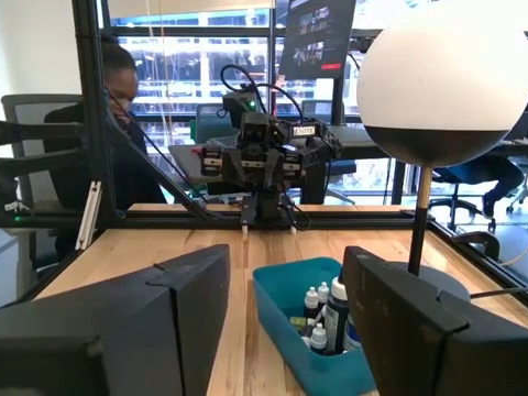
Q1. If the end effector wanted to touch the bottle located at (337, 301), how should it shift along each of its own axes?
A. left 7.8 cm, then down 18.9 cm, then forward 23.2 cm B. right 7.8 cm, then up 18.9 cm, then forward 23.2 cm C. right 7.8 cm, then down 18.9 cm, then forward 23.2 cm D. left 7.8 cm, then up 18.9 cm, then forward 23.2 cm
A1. C. right 7.8 cm, then down 18.9 cm, then forward 23.2 cm

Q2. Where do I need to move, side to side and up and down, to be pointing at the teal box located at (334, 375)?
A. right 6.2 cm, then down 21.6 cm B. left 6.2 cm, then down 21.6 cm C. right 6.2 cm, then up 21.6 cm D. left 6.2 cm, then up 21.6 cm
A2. A. right 6.2 cm, then down 21.6 cm

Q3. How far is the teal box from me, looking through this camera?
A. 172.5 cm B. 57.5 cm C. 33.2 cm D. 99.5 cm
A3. C. 33.2 cm

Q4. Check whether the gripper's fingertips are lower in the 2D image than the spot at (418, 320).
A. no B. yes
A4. A. no

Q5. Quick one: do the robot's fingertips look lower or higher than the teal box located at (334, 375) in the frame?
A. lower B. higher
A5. B. higher

